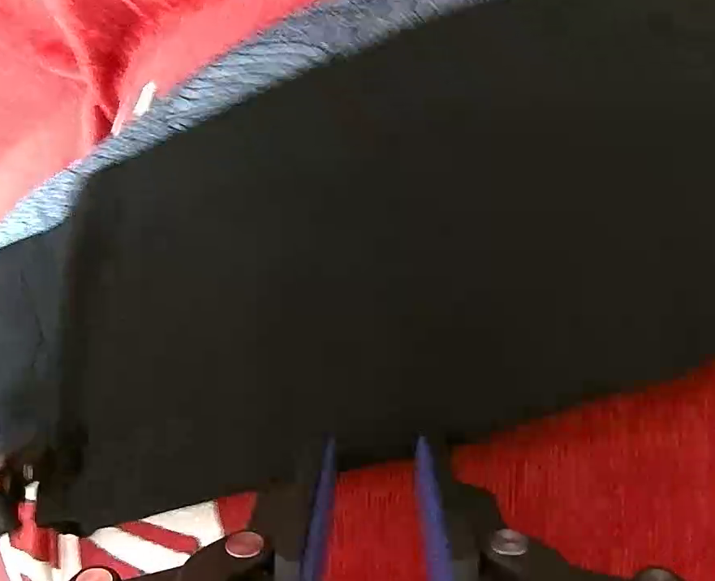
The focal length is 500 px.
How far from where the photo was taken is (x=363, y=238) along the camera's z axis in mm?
155

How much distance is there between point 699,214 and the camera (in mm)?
110

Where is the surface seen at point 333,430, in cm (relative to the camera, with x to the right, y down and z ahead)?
(-0.7, 4.1, 14.5)

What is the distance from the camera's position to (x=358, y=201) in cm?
16.0

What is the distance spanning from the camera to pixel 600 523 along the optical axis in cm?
10.7

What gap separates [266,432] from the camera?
0.155 m

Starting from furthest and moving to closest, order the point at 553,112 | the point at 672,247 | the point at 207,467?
the point at 207,467
the point at 553,112
the point at 672,247

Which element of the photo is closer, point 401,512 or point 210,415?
point 401,512

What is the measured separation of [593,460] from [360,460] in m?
0.066

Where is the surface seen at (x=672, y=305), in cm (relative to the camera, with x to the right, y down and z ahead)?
(8.1, 0.3, 11.0)

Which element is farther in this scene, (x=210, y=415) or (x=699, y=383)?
(x=210, y=415)

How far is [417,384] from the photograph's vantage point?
136mm

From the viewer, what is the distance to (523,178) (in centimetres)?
13.6

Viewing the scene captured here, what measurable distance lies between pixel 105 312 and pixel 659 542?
0.765 ft

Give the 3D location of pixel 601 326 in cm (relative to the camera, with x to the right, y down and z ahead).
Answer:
(6.3, 0.9, 11.7)

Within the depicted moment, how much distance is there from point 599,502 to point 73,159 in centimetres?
40.0

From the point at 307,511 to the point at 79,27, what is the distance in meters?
0.342

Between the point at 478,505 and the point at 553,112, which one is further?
the point at 553,112

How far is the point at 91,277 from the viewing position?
226 millimetres

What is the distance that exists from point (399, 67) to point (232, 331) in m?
0.111

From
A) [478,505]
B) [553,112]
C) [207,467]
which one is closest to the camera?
[478,505]

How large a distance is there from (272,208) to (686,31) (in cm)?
15.8

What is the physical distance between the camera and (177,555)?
0.163m
